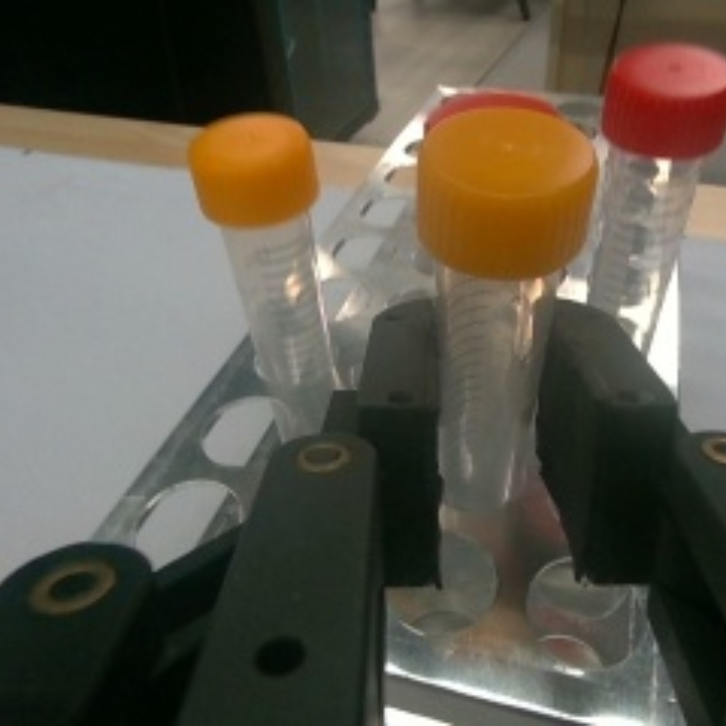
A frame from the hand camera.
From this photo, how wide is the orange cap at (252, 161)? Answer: 1.9cm
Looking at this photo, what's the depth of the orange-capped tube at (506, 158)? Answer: 6.9cm
